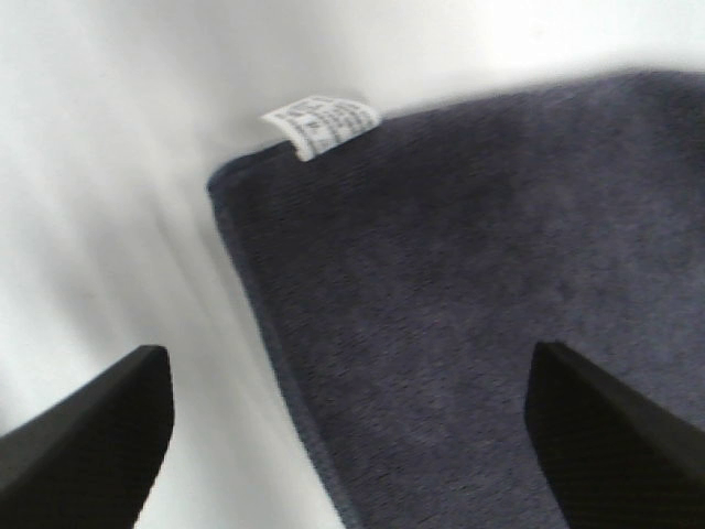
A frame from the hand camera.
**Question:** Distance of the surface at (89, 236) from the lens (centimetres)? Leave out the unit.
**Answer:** 16.4

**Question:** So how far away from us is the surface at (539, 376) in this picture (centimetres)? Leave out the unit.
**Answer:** 11.6

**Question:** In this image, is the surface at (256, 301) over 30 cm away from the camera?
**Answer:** No

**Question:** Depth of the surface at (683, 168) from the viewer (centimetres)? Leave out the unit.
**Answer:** 19.5

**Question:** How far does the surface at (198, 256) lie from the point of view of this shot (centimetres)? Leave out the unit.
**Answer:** 17.1

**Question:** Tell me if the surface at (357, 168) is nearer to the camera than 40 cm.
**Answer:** Yes

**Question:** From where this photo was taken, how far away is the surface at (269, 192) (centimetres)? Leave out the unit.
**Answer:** 17.1

